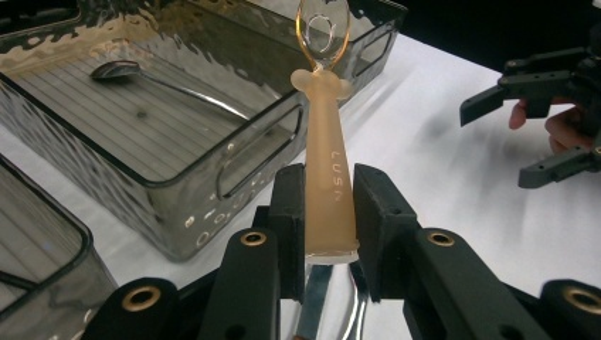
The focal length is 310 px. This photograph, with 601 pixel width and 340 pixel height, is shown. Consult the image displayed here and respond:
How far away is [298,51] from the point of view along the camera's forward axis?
23.1 cm

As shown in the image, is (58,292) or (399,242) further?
(58,292)

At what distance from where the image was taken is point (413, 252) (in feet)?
0.23

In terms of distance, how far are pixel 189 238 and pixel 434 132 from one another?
26.4cm

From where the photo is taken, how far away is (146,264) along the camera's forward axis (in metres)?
0.18

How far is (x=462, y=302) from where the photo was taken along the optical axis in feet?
0.17

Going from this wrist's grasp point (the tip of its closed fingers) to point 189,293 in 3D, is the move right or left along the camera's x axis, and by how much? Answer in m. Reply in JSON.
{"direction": "left", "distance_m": 0.032}

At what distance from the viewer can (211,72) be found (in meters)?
0.30

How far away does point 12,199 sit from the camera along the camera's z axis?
0.629ft

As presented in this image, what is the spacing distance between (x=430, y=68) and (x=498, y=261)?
0.937ft

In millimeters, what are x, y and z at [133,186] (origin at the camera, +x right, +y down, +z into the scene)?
(-75, 7, 138)

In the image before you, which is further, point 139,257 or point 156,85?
point 156,85

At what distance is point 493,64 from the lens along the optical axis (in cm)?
58.1

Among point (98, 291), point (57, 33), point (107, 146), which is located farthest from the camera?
point (57, 33)

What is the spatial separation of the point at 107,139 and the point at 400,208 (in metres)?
0.24

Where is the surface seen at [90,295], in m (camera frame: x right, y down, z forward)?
(-0.084, 0.050, 0.121)

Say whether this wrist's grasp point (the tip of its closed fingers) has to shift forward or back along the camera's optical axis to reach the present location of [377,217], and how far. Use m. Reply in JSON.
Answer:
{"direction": "back", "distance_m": 0.038}

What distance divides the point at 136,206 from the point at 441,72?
409mm

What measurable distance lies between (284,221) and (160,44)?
0.31 metres

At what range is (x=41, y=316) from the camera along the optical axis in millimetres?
103

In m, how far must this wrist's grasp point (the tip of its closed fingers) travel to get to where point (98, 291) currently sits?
0.10

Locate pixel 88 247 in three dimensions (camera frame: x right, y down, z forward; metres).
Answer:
(-0.075, 0.027, 0.108)

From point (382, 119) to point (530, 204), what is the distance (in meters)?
0.15

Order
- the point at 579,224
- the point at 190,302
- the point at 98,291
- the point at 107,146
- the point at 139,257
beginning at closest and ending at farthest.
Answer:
the point at 190,302, the point at 98,291, the point at 139,257, the point at 107,146, the point at 579,224

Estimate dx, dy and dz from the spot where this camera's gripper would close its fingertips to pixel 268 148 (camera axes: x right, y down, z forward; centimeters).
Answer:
(-3.7, -2.6, 15.1)

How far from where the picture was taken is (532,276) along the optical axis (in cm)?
22.2

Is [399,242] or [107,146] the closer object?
[399,242]
